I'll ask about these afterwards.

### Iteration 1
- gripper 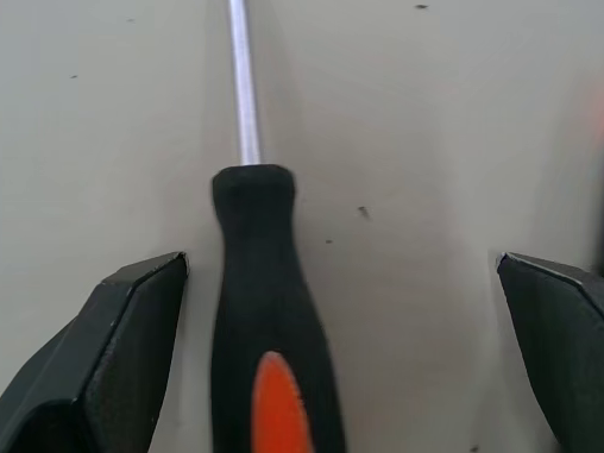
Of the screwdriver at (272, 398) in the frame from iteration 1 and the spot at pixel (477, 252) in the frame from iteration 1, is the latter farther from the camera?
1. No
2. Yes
2.
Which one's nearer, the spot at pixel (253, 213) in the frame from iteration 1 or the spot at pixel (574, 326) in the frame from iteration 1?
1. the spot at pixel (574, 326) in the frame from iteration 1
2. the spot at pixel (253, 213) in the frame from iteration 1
1.

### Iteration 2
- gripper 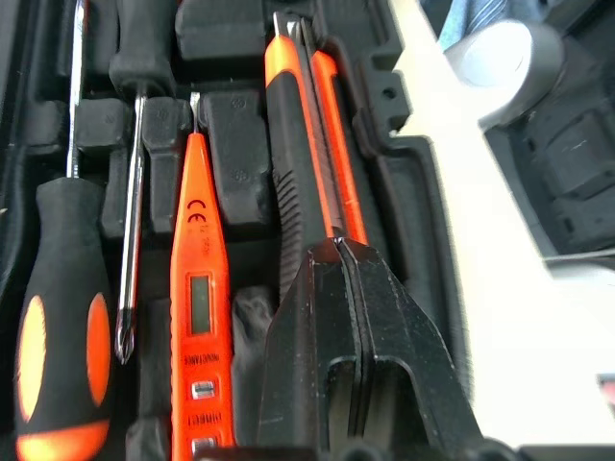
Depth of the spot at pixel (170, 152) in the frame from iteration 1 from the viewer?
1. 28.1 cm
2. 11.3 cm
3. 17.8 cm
2.
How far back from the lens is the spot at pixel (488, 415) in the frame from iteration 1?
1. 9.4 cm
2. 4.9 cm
1.
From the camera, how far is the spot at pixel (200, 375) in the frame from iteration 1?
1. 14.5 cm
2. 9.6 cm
2.
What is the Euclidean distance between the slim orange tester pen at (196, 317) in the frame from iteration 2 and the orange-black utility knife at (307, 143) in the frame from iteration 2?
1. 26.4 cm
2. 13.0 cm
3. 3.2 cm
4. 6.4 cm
4.
